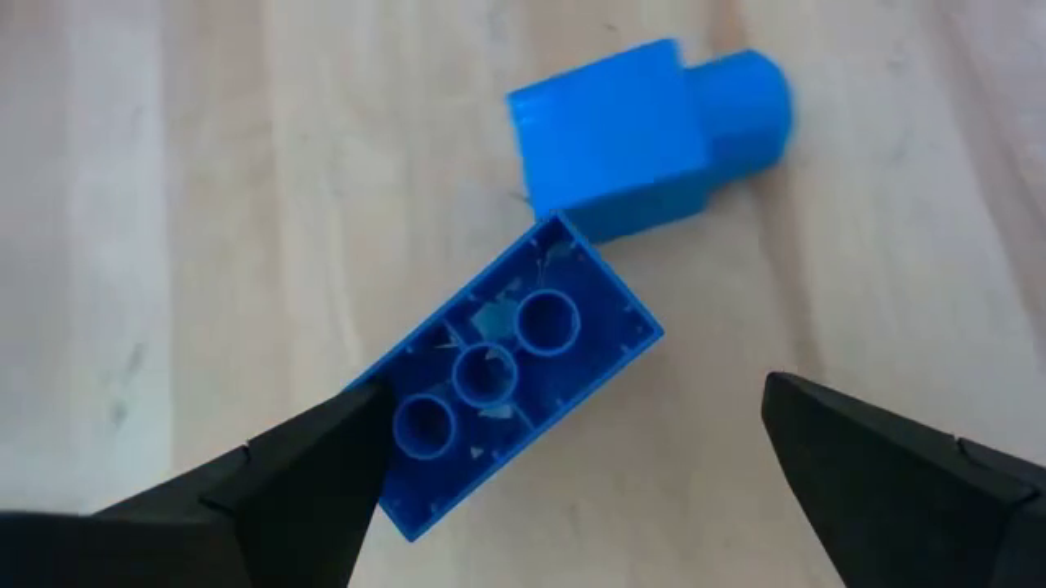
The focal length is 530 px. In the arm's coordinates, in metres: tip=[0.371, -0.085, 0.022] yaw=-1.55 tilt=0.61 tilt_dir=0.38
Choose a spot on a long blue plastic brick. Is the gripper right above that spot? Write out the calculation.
Long blue plastic brick: pixel (509, 379)
Going straight down, the gripper lands at: (576, 391)
Gap right in the picture ≈ -0.012 m
Gap up in the picture ≈ 0.002 m
Picture right, in the arm's axes = (cos(yaw), sin(yaw)) = (cos(-1.55), sin(-1.55)) = (0.021, -1.000)
Picture up, in the arm's axes = (-sin(yaw), cos(yaw)) = (1.000, 0.021)
Move = gap right · picture right + gap up · picture up = -0.012 · (0.021, -1.000) + 0.002 · (1.000, 0.021) = (0.002, 0.012) m
Target = tip + move = (0.371, -0.085) + (0.002, 0.012) = (0.373, -0.073) m
Distance to move = √(0.002² + 0.012²) = 0.012 m
Lined up (within 0.02 m)? 0.012 < 0.02, so yes
